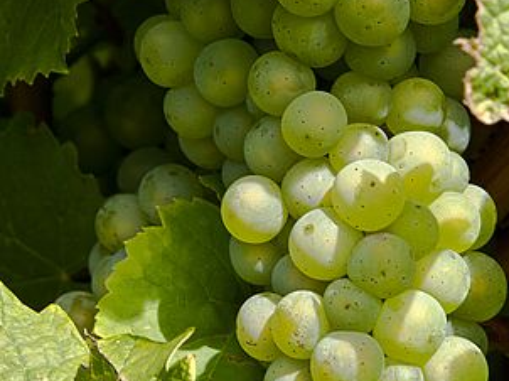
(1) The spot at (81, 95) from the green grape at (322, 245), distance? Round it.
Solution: About 17cm apart.
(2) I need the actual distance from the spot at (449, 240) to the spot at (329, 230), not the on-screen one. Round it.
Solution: Approximately 3cm.
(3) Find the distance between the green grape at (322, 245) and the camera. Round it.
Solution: It's roughly 47cm from the lens.
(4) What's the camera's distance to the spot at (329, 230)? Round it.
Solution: 47cm, roughly.
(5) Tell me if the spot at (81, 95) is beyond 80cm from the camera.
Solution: no
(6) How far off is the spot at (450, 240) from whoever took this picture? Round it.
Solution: Roughly 48cm from the viewpoint.
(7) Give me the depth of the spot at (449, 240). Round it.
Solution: Approximately 48cm.
